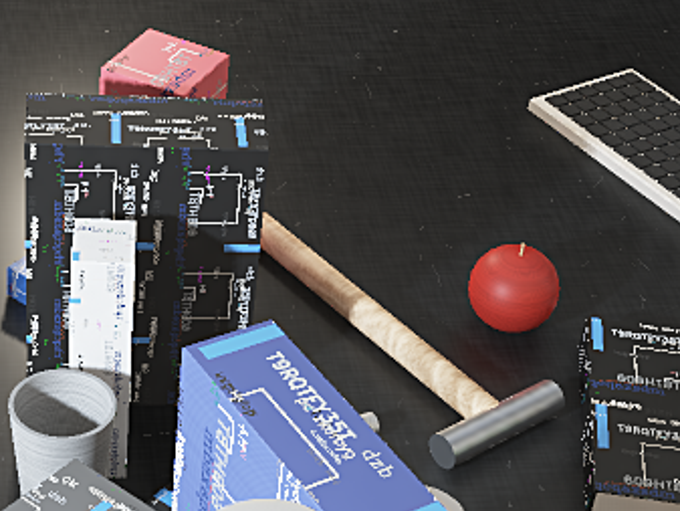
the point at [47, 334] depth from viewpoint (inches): 45.6
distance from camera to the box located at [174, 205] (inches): 43.5
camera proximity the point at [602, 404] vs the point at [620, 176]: point at [602, 404]
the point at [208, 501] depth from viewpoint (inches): 33.3
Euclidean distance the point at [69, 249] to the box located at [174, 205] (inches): 3.1
